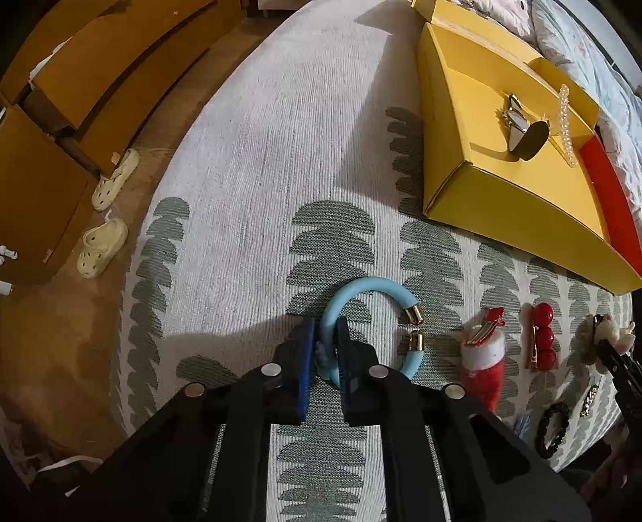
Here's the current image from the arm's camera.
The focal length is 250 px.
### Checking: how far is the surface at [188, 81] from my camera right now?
70.8 cm

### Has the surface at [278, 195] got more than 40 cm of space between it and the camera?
no

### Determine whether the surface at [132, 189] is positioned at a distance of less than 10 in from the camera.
no

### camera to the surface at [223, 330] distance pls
12.1 cm

